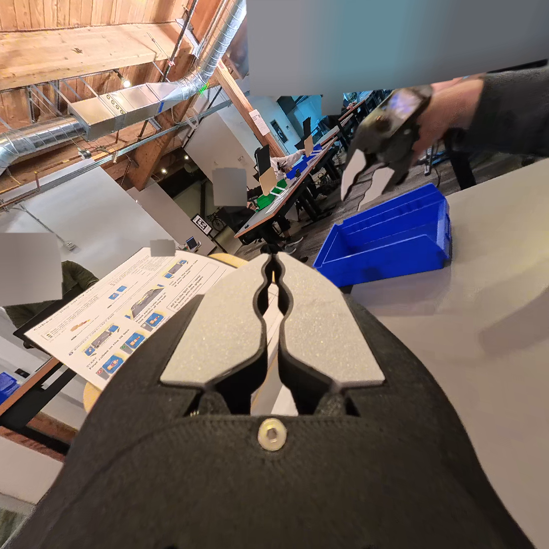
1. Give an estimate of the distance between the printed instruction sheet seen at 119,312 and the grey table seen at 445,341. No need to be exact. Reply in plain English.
The distance separating the printed instruction sheet seen at 119,312 and the grey table seen at 445,341 is roughly 0.6 meters.
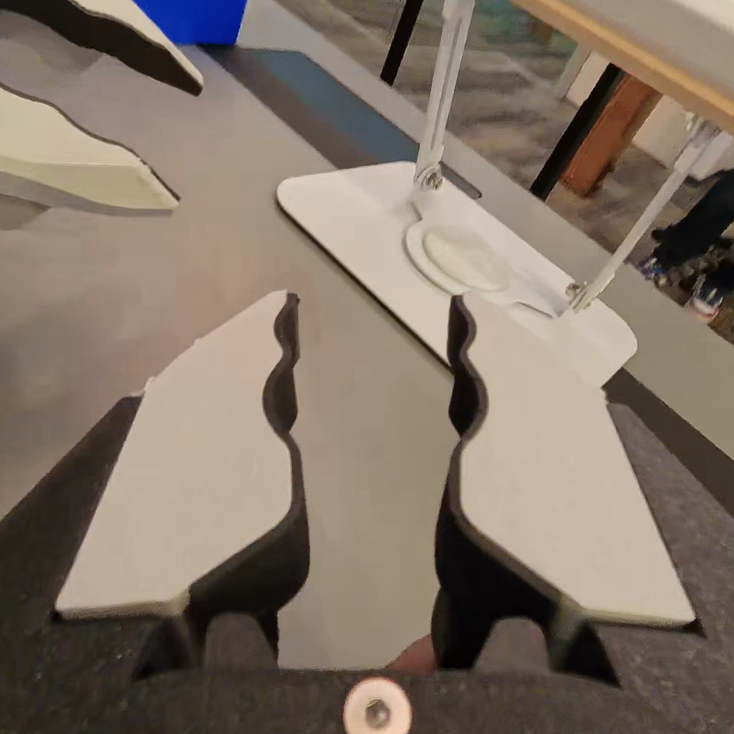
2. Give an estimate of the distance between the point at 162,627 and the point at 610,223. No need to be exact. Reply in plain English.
The distance separating the point at 162,627 and the point at 610,223 is roughly 2.8 meters.
